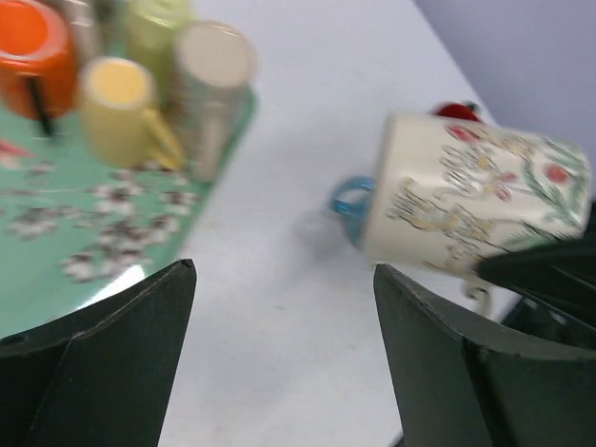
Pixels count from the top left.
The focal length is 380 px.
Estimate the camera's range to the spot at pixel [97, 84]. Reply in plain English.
Close to 332 mm.
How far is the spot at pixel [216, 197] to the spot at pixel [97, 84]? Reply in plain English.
Close to 177 mm.
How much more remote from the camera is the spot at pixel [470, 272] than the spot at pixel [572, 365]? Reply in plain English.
My estimate is 179 mm.
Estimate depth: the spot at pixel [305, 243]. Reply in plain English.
Somewhere near 490 mm.
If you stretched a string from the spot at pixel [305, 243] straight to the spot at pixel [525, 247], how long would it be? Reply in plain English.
It's about 308 mm.
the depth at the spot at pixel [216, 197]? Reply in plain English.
It's 461 mm away.
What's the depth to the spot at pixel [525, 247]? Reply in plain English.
The depth is 205 mm.
